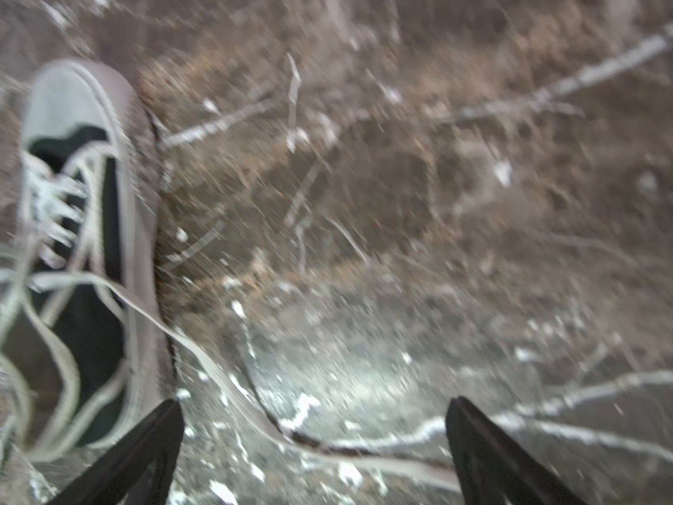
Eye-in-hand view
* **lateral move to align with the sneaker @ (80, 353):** left 0.131 m
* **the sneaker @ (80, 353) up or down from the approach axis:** down
